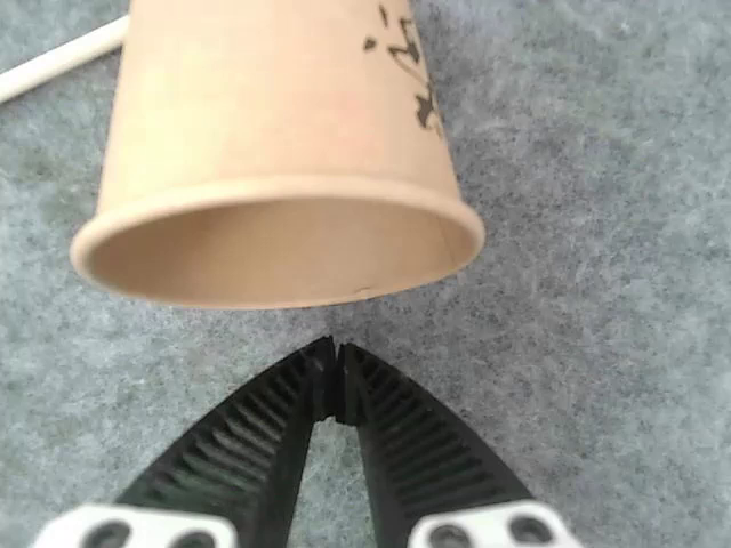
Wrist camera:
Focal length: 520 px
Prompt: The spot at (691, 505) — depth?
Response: 5.2 inches.

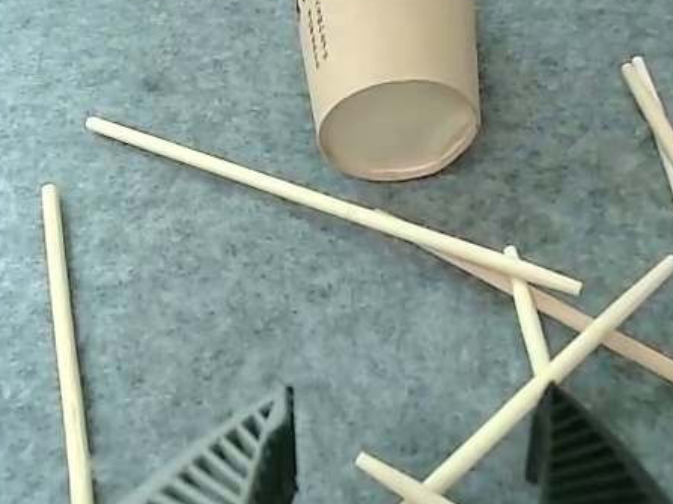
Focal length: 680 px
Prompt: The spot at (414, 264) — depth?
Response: 7.6 inches.

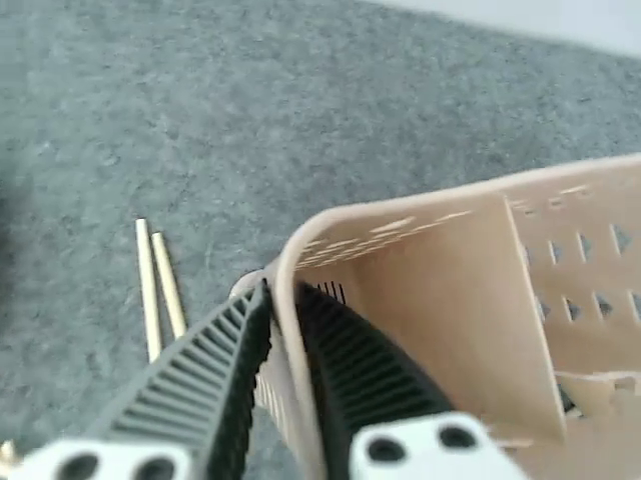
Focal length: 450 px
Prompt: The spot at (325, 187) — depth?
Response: 10.4 inches.

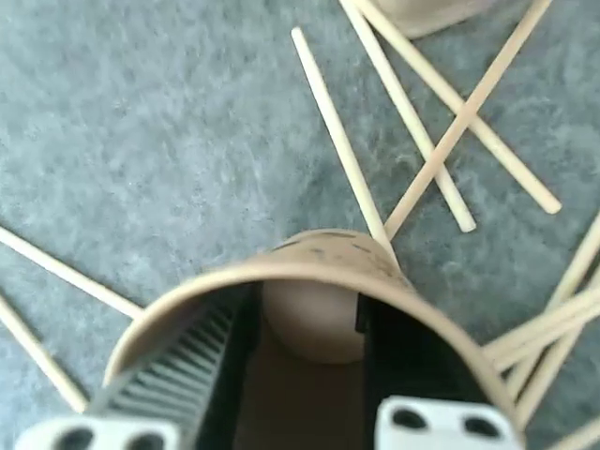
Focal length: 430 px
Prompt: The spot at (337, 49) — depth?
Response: 6.5 inches.

